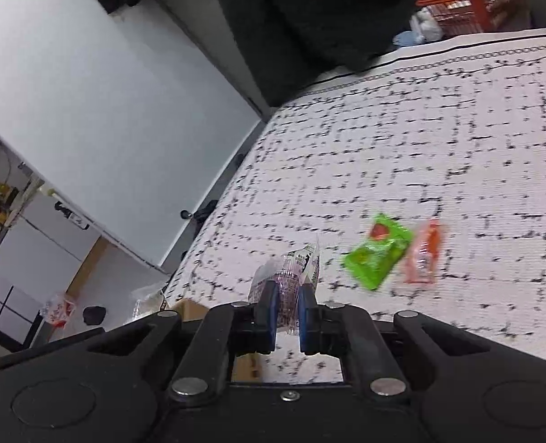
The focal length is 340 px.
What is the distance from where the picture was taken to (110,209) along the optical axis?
130.3 cm

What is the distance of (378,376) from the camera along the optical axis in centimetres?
6.0

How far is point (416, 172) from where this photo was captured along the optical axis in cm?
33.0

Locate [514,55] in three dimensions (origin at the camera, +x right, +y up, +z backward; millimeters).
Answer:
(305, 210, -308)

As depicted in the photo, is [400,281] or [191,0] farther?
[191,0]

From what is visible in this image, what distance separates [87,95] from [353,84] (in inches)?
45.49

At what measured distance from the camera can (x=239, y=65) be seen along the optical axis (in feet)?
4.765

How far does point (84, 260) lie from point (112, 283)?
1.989 ft

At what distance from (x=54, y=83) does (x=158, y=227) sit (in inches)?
30.95

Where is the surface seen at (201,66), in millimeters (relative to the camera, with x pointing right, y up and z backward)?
(-352, 739, -1479)

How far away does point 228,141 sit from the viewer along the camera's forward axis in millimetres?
1624

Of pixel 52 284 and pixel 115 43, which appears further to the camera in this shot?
pixel 52 284

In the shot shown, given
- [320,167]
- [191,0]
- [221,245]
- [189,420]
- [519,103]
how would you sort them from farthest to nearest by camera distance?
[191,0] → [221,245] → [320,167] → [519,103] → [189,420]

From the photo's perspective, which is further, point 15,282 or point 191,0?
point 15,282

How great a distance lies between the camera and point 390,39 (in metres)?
0.499

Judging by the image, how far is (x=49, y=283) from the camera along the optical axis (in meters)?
2.139

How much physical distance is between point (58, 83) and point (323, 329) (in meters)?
1.452

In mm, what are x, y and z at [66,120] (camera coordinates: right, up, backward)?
(-841, 398, -1134)

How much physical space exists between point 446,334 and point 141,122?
4.856ft

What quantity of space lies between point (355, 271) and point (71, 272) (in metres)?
2.567

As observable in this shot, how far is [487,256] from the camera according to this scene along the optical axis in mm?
227

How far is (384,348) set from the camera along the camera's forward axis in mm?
72

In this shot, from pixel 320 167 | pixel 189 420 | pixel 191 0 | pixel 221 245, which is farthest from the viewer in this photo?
pixel 191 0
